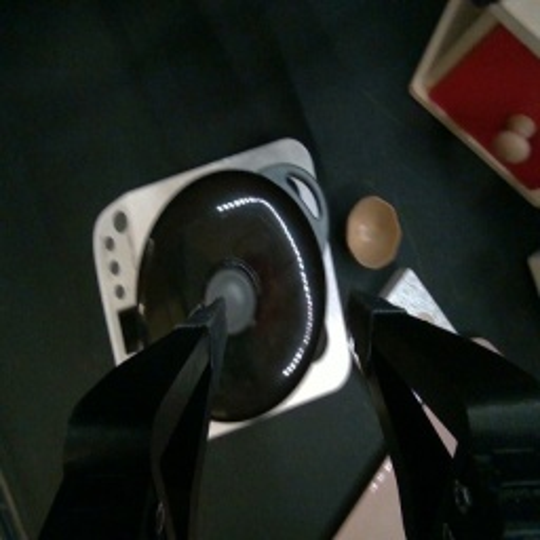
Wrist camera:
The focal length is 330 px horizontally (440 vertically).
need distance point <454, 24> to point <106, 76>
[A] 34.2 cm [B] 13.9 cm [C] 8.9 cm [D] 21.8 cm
[A]
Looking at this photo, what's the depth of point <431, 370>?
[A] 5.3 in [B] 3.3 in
[B]
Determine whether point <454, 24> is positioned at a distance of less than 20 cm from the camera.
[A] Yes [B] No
[B]
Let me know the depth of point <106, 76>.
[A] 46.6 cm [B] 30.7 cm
[B]
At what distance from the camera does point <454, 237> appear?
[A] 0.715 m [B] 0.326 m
[B]
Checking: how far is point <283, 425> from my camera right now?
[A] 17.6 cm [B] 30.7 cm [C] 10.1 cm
[B]
